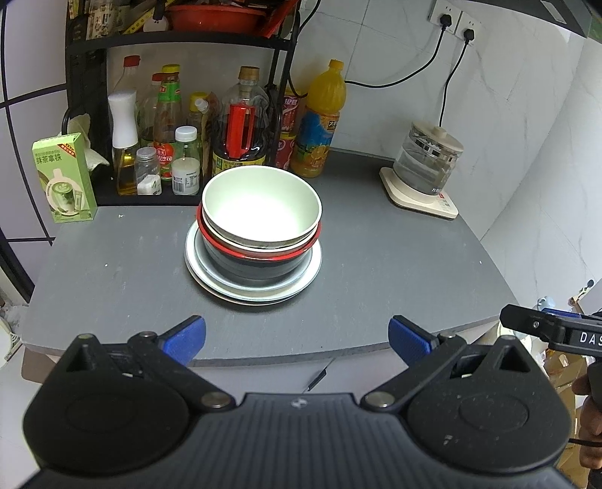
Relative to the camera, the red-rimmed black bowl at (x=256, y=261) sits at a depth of thirteen inches.
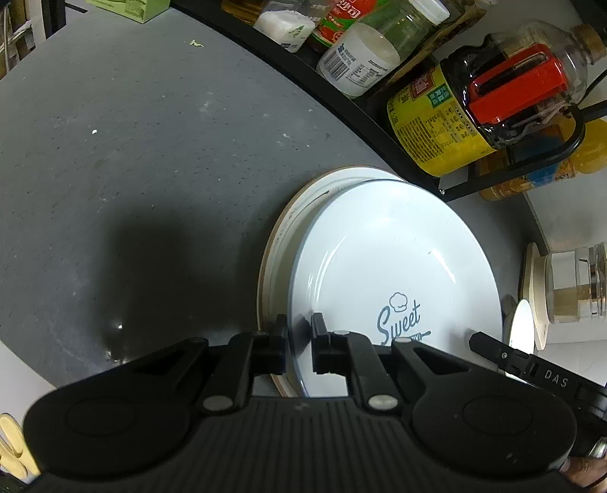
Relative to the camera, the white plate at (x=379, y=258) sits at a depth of eight inches.
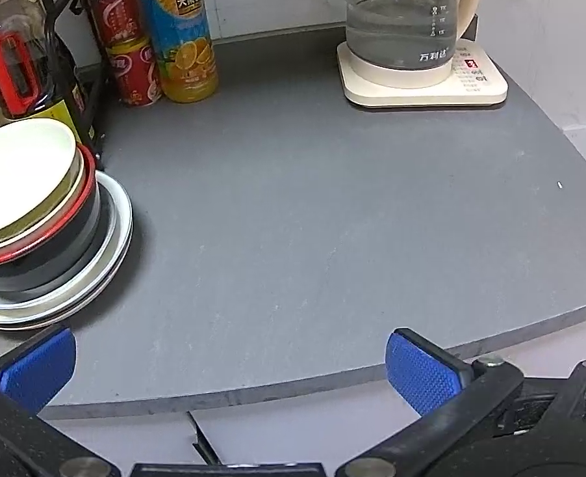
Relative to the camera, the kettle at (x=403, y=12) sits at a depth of twenty inches.
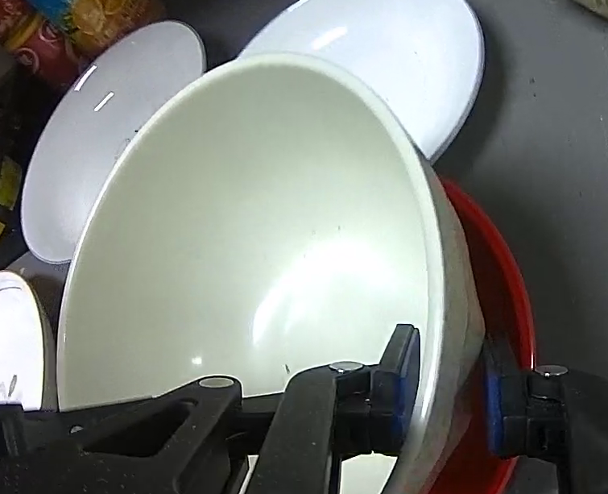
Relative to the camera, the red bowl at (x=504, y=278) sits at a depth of six inches.
